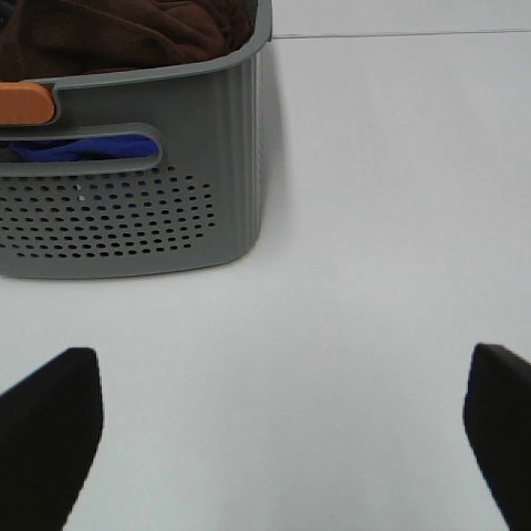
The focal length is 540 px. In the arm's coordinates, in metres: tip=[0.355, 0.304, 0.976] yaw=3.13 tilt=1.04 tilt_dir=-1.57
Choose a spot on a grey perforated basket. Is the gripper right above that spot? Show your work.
Grey perforated basket: at (108, 209)
Going straight down, the gripper lands: below the picture
Offset right in the picture: about -0.118 m
Offset up in the picture: about 0.201 m
Picture right, in the arm's axes = (cos(yaw), sin(yaw)) = (cos(3.13), sin(3.13)) = (-1.000, 0.012)
Picture up, in the arm's axes = (-sin(yaw), cos(yaw)) = (-0.012, -1.000)
Move = offset right * picture right + offset up * picture up = -0.118 * (-1.000, 0.012) + 0.201 * (-0.012, -1.000) = (0.116, -0.202) m
Target = tip + move = (0.355, 0.304) + (0.116, -0.202) = (0.471, 0.102) m
Length of the move = sqrt(0.116^2 + (-0.202)^2) = 0.233 m
Lined up (within 0.02 m)? 0.233 >= 0.02, so no
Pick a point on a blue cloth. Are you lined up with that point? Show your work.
Blue cloth: at (85, 147)
Going straight down, the gripper lands: below the picture
Offset right in the picture: about -0.125 m
Offset up in the picture: about 0.215 m
Picture right, in the arm's axes = (cos(yaw), sin(yaw)) = (cos(3.13), sin(3.13)) = (-1.000, 0.012)
Picture up, in the arm's axes = (-sin(yaw), cos(yaw)) = (-0.012, -1.000)
Move = offset right * picture right + offset up * picture up = -0.125 * (-1.000, 0.012) + 0.215 * (-0.012, -1.000) = (0.122, -0.216) m
Target = tip + move = (0.355, 0.304) + (0.122, -0.216) = (0.477, 0.088) m
Length of the move = sqrt(0.122^2 + (-0.216)^2) = 0.248 m
Lined up (within 0.02 m)? 0.248 >= 0.02, so no
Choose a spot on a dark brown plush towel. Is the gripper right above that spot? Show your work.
Dark brown plush towel: at (113, 35)
Going straight down, the gripper lands: below the picture
Offset right in the picture: about -0.134 m
Offset up in the picture: about 0.350 m
Picture right, in the arm's axes = (cos(yaw), sin(yaw)) = (cos(3.13), sin(3.13)) = (-1.000, 0.012)
Picture up, in the arm's axes = (-sin(yaw), cos(yaw)) = (-0.012, -1.000)
Move = offset right * picture right + offset up * picture up = -0.134 * (-1.000, 0.012) + 0.350 * (-0.012, -1.000) = (0.130, -0.352) m
Target = tip + move = (0.355, 0.304) + (0.130, -0.352) = (0.485, -0.048) m
Length of the move = sqrt(0.130^2 + (-0.352)^2) = 0.375 m
Lined up (within 0.02 m)? 0.375 >= 0.02, so no
